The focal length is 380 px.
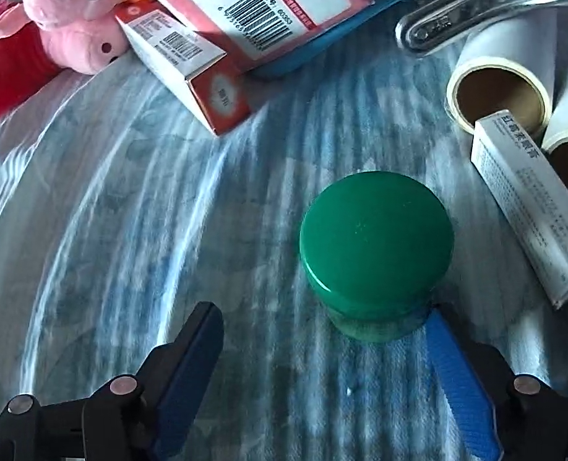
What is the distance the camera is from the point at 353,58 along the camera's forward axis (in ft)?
0.642

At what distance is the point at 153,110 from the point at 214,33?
0.063m

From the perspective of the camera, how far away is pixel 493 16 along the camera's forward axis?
0.122 m

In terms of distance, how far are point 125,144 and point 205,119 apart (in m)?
0.057

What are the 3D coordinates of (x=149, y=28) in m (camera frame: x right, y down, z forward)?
(-0.082, -0.116, 0.191)

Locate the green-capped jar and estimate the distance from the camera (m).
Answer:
(377, 244), 0.091 m

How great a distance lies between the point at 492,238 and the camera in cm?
12.9

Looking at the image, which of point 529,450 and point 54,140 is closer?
point 529,450

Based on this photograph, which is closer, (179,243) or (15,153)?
(179,243)

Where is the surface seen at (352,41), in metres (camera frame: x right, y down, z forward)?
(0.039, -0.112, 0.204)

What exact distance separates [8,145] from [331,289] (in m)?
0.291

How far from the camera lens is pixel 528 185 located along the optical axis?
0.109 meters

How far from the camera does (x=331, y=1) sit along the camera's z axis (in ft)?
0.498

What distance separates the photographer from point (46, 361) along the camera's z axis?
143 millimetres

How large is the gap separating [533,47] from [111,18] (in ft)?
0.857

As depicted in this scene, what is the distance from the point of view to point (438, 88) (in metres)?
0.171

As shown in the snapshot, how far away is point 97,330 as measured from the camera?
0.482 ft

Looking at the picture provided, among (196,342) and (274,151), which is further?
(274,151)
